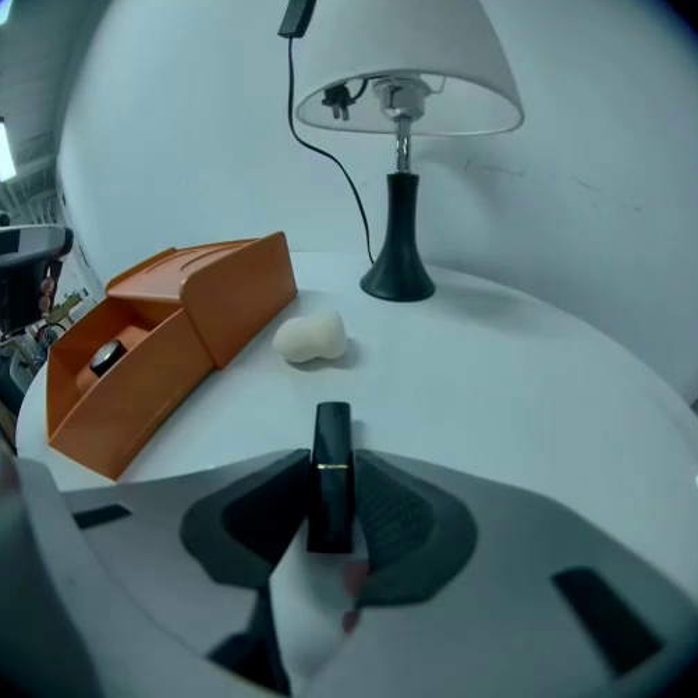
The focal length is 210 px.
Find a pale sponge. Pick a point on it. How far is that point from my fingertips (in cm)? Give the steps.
Where the fingertips would meet: at (321, 442), depth ≈ 10.7 cm
Pale sponge: at (309, 335), depth ≈ 15.0 cm
Forward = object depth − fingertip depth = 15.0 − 10.7 = 4.3 cm
Right of the fingertips ≈ -1.1 cm
Down from the fingertips ≈ -5.9 cm
Straight-line distance = √(forward² + right² + down²) = √(4.3² + (-1.1)² + (-5.9)²) = 7.4 cm
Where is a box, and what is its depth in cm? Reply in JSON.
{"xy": [151, 346], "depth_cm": 11.4}
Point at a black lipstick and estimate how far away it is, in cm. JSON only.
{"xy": [329, 467], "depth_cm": 10.1}
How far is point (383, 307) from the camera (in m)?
0.227
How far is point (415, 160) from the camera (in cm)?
24.3
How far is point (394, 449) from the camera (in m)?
0.111
